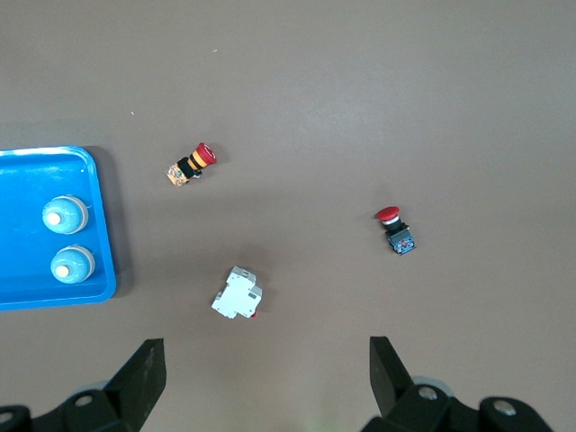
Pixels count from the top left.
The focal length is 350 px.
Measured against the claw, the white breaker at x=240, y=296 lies left.
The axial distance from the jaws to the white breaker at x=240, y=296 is 16.3 inches.
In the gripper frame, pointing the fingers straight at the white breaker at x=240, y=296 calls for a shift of 2.7 inches left and 4.8 inches down.
